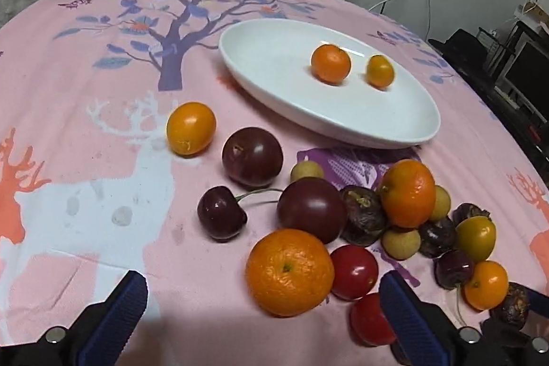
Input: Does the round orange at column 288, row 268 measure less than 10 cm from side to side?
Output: Yep
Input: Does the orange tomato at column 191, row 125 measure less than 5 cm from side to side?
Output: Yep
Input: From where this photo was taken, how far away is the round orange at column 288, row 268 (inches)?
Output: It's roughly 5.1 in from the lens.
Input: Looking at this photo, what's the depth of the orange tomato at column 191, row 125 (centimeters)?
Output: Depth: 18.9 cm.
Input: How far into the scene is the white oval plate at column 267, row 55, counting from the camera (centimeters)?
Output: It's roughly 31.8 cm from the lens.
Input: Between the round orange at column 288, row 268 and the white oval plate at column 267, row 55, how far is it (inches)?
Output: Just about 10.8 in.
